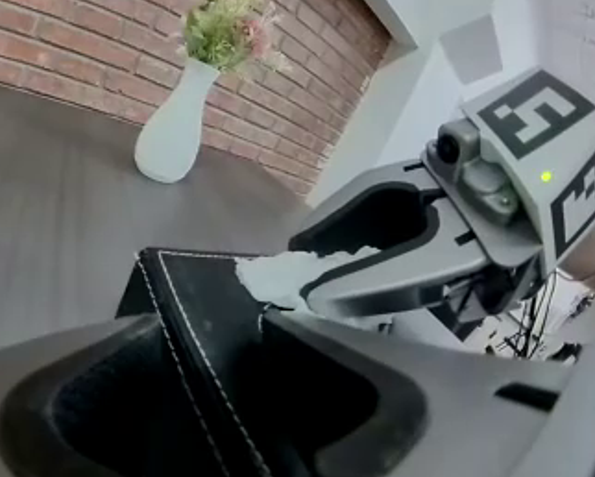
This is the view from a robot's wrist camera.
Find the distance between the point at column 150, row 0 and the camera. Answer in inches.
About 16.6 in

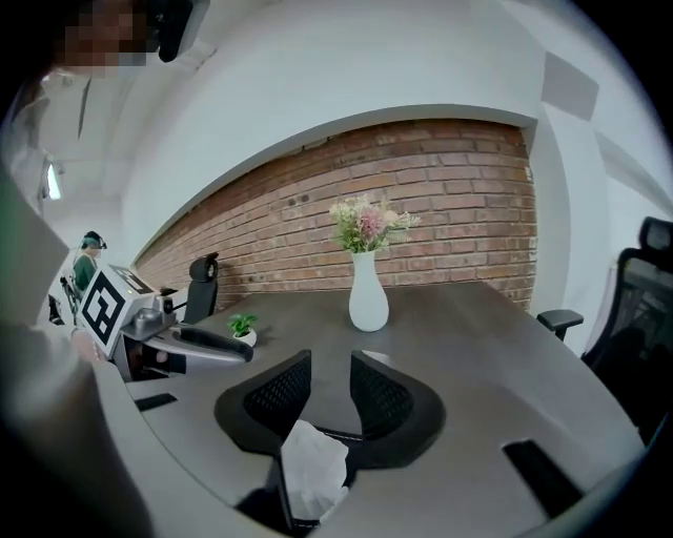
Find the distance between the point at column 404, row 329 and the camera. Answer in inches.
About 14.7 in

